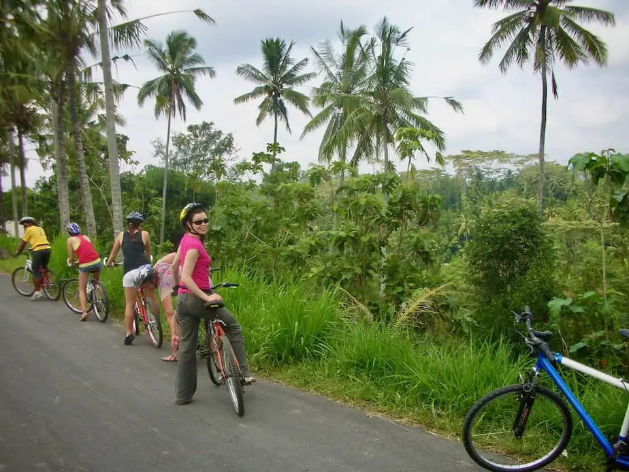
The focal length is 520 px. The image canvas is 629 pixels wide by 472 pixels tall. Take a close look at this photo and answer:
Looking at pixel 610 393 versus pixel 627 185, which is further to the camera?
pixel 627 185

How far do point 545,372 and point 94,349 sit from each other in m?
5.51

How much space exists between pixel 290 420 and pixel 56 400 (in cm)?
229

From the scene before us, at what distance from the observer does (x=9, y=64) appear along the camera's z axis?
15.5m

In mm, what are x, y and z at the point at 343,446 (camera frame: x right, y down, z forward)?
(224, 1626, 4039)

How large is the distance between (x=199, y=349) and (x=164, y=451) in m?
2.11

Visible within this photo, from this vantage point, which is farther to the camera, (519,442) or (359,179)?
(359,179)

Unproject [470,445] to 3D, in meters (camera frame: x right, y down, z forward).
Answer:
(1.07, 1.44, 3.59)

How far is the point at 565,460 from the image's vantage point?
372cm

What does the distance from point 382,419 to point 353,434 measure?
40 centimetres

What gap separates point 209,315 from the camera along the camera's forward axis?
16.4 feet

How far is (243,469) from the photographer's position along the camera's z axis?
12.1 ft

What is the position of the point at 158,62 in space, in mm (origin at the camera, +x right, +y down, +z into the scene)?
(-11298, -12553, 37781)

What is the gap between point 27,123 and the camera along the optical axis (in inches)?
853

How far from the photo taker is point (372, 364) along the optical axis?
17.4ft

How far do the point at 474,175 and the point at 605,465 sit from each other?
197ft

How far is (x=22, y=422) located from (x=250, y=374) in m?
2.17

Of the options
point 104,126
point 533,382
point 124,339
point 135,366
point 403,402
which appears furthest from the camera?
point 104,126

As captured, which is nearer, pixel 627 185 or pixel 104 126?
pixel 627 185

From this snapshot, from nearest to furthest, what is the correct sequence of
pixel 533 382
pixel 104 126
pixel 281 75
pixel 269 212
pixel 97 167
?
pixel 533 382
pixel 269 212
pixel 97 167
pixel 104 126
pixel 281 75

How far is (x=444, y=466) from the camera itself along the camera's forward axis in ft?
12.1

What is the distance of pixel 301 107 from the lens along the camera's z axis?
3975cm

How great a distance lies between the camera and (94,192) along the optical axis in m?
28.6
